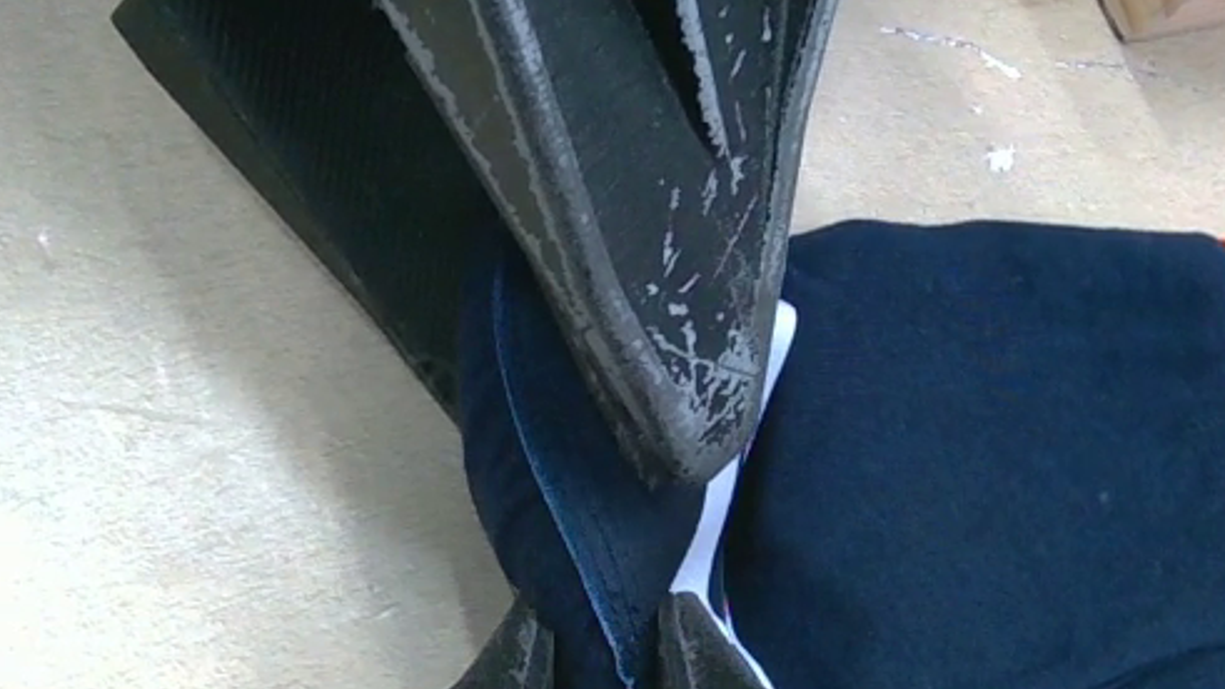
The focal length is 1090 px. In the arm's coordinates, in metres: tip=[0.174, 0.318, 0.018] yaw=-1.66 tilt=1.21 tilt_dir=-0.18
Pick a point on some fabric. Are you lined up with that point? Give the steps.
Fabric: pixel (1101, 575)
Going straight down, the gripper lands at: (607, 615)
Gap right in the image: about 0.076 m
Gap up in the image: about 0.008 m
Image right, in the arm's axes = (cos(yaw), sin(yaw)) = (cos(-1.66), sin(-1.66)) = (-0.089, -0.996)
Image up, in the arm's axes = (-sin(yaw), cos(yaw)) = (0.996, -0.089)
Move = gap right * image right + gap up * image up = 0.076 * (-0.089, -0.996) + 0.008 * (0.996, -0.089) = (0.001, -0.076) m
New position = tip + move = (0.174, 0.318) + (0.001, -0.076) = (0.175, 0.242) m
Length of the move = sqrt(0.001^2 + (-0.076)^2) = 0.076 m
Lined up (within 0.02 m)? 0.076 >= 0.02, so no
